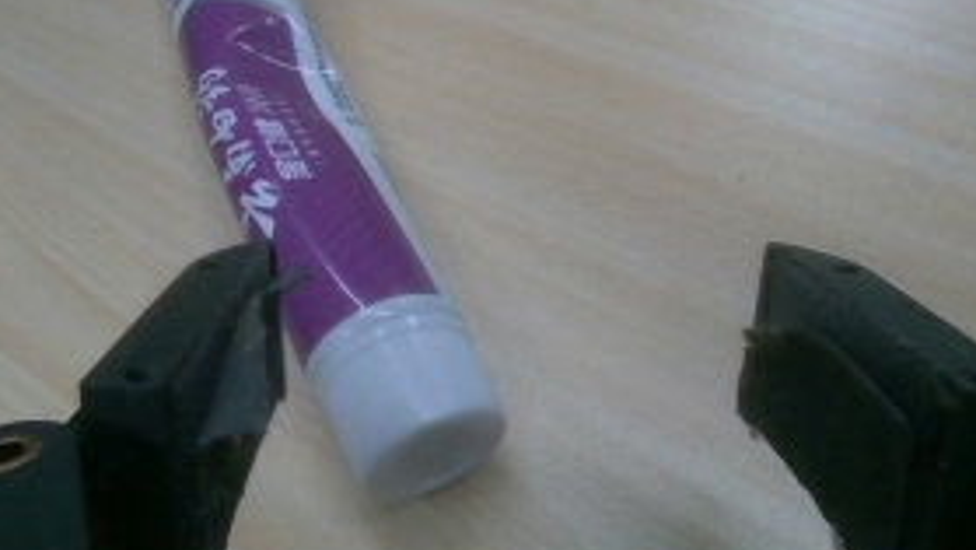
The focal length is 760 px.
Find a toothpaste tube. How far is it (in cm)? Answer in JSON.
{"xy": [302, 187], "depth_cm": 14.6}
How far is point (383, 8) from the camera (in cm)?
22.2
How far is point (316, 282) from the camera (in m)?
0.133
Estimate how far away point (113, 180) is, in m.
0.198
